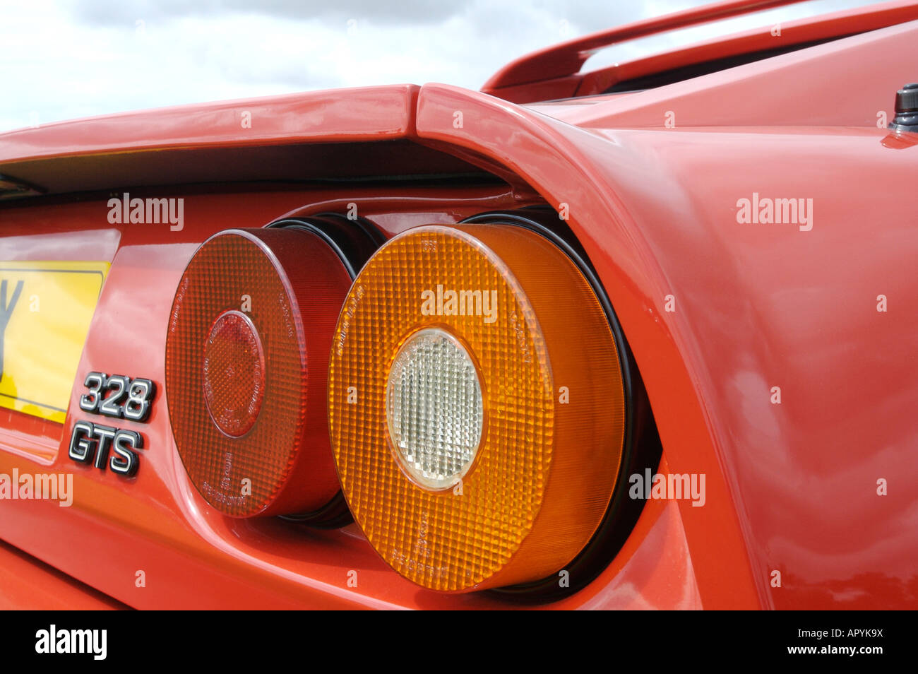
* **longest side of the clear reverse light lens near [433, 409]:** 7 cm
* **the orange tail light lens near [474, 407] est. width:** 17 cm
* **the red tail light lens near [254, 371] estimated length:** 15 cm
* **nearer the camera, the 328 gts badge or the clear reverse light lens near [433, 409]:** the clear reverse light lens
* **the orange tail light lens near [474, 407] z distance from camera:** 58 cm
